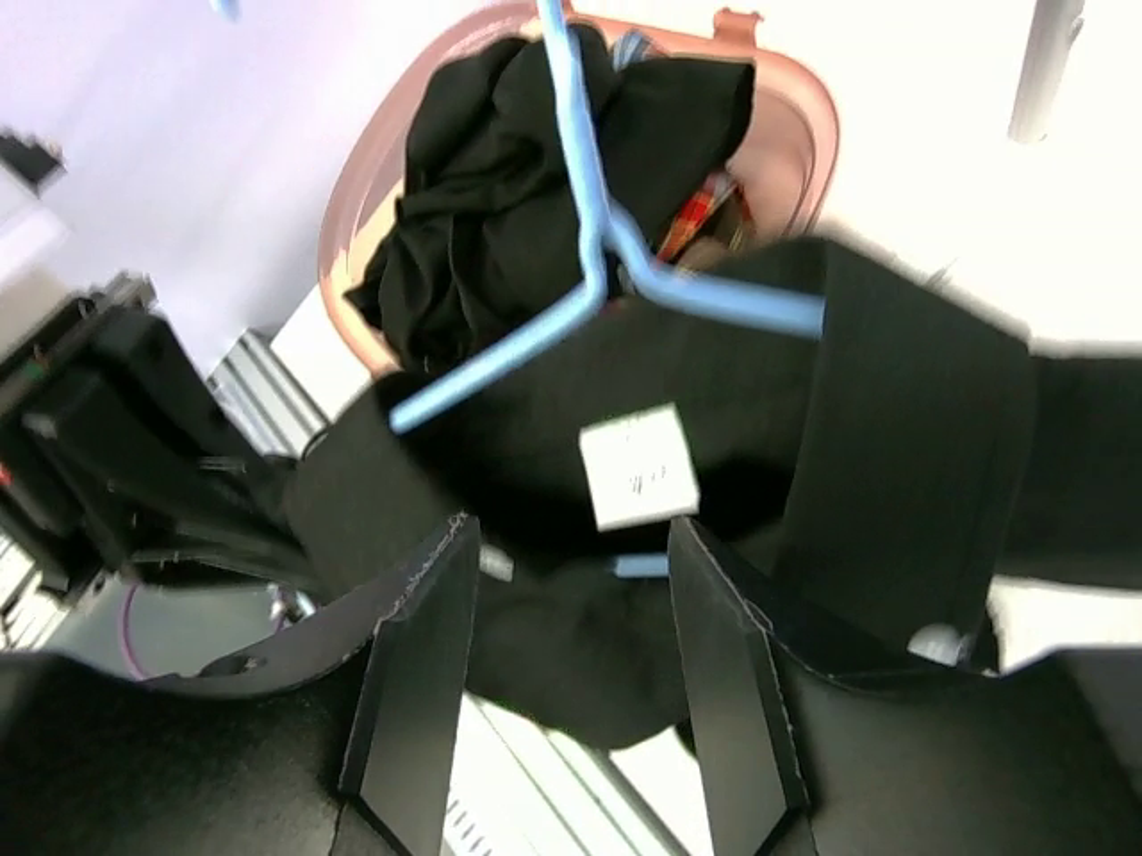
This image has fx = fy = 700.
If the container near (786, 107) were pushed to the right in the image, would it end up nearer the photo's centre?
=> no
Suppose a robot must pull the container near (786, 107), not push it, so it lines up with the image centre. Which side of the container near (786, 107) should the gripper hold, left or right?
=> left
